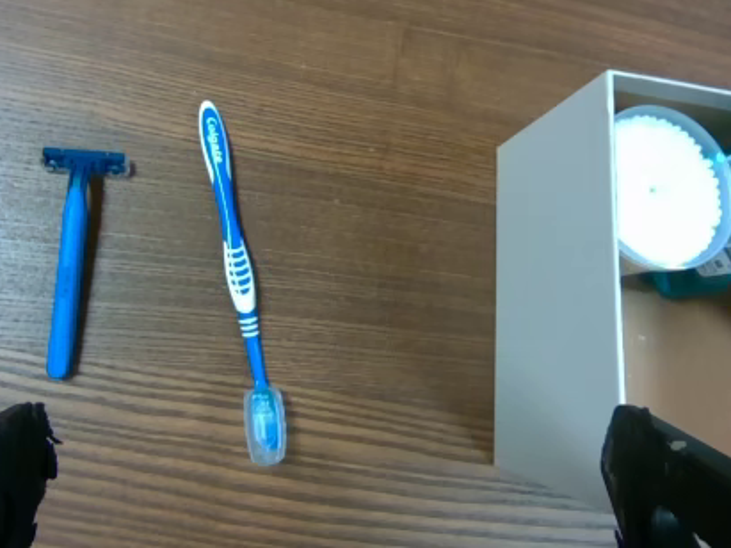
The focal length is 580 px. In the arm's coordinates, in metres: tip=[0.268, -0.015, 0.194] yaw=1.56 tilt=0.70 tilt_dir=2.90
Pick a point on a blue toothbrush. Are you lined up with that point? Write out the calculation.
Blue toothbrush: pixel (235, 278)
Going straight down, the gripper lands at: (250, 385)
Error right in the image ~ -0.010 m
Error up in the image ~ 0.053 m
Image right, in the arm's axes = (cos(yaw), sin(yaw)) = (cos(1.56), sin(1.56)) = (0.011, 1.000)
Image up, in the arm's axes = (-sin(yaw), cos(yaw)) = (-1.000, 0.011)
Move = error right * image right + error up * image up = -0.010 * (0.011, 1.000) + 0.053 * (-1.000, 0.011) = (-0.053, -0.009) m
Target = tip + move = (0.268, -0.015) + (-0.053, -0.009) = (0.215, -0.024) m
Distance to move = sqrt((-0.053)**2 + (-0.009)**2) = 0.054 m
Lined up (within 0.02 m)? 0.054 >= 0.02, so no
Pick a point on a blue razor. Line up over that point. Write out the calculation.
Blue razor: pixel (73, 271)
Going straight down, the gripper lands at: (250, 385)
Error right in the image ~ -0.087 m
Error up in the image ~ 0.053 m
Image right, in the arm's axes = (cos(yaw), sin(yaw)) = (cos(1.56), sin(1.56)) = (0.011, 1.000)
Image up, in the arm's axes = (-sin(yaw), cos(yaw)) = (-1.000, 0.011)
Move = error right * image right + error up * image up = -0.087 * (0.011, 1.000) + 0.053 * (-1.000, 0.011) = (-0.054, -0.086) m
Target = tip + move = (0.268, -0.015) + (-0.054, -0.086) = (0.214, -0.101) m
Distance to move = sqrt((-0.054)**2 + (-0.086)**2) = 0.102 m
Lined up to begin with (within 0.02 m)? 0.102 >= 0.02, so no
